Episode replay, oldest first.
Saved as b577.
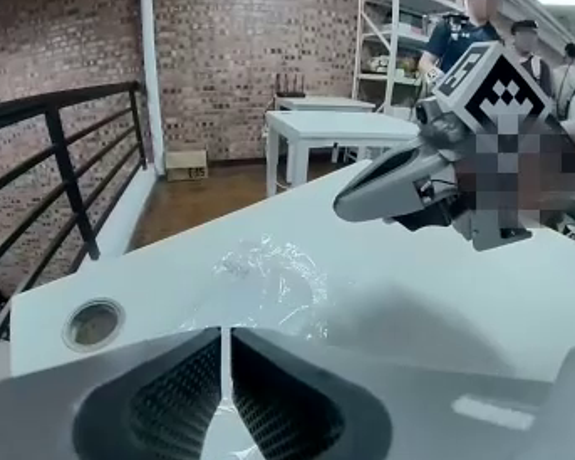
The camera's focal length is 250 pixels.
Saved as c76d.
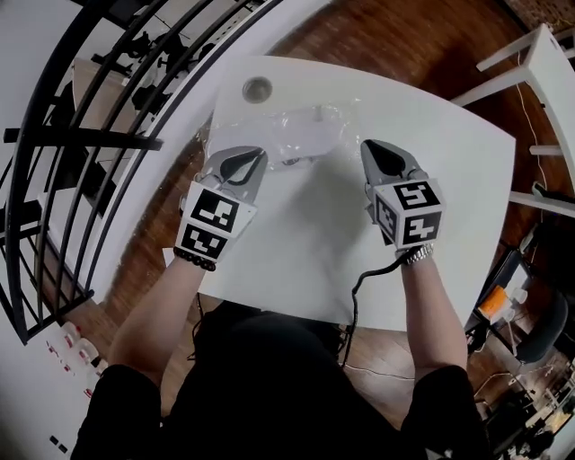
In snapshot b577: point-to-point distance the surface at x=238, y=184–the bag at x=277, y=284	2.13 m
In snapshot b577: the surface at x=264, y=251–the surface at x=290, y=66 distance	2.54 m
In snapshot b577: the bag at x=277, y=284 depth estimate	0.29 m
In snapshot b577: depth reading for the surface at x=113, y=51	1.64 m
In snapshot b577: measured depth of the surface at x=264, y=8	1.89 m
